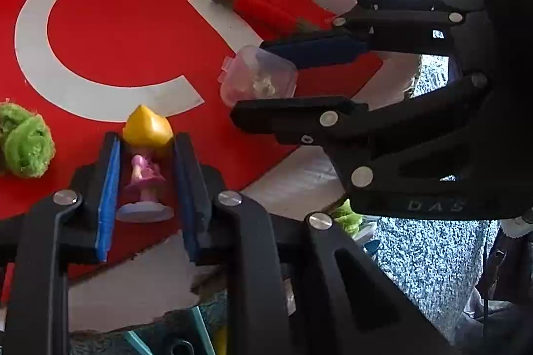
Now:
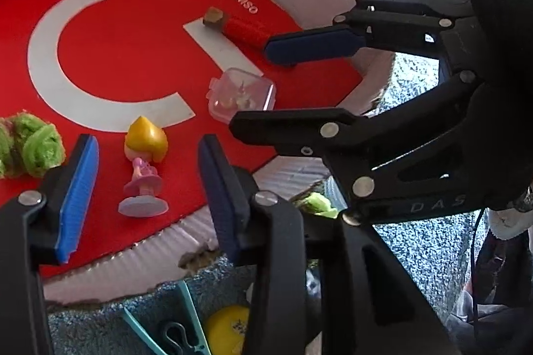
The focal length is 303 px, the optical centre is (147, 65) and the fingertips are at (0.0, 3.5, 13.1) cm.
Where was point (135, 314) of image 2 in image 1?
[137, 331]
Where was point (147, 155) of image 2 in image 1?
[148, 150]
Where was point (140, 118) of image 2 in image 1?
[140, 107]
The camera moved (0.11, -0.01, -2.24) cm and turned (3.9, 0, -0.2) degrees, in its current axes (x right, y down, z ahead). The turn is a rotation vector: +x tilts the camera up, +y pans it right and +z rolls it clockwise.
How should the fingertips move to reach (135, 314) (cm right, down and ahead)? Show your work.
In image 1: (137, 331)
Lens distortion: too large to triangulate
Depth ≈ 10.1 cm
Right of the camera ≈ -0.6 cm
Down from the camera ≈ 11.1 cm
From the fingertips = (right, down, depth) - fingertips = (-0.6, 11.1, 10.1) - (0.0, 3.5, 13.1) = (-0.6, 7.6, -3.0) cm
Is that point where the fingertips would close? no
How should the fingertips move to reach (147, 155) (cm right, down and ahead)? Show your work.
In image 1: (148, 150)
Lens distortion: small
Corrected for the turn = (148, 150) rotated by (-3.9, 0, 0.2) degrees = (148, 173)
Disparity in y = 173 - 155 = 18 px
Pixels from centre = 173 - 65 = 108 px
Depth = (focal length * move down - pixels from centre * move ahead) / disparity = (303 * (-0.01) - 108 * (-2.24)) / 18 = (-3.03 - (-241.92)) / 18 = 238.89 / 18 = 13.3 cm
Right of the camera = (x - centre x) * depth / focal length = (147 - 147) * 13.3 / 303 = 0.0 cm
Down from the camera = (y - centre y) * depth / focal length = (155 - 65) * 13.3 / 303 = 4.0 cm
From the fingertips = (right, down, depth) - fingertips = (0.0, 4.0, 13.3) - (0.0, 3.5, 13.1) = (0.0, 0.5, 0.2) cm
Is that point where the fingertips would close? yes
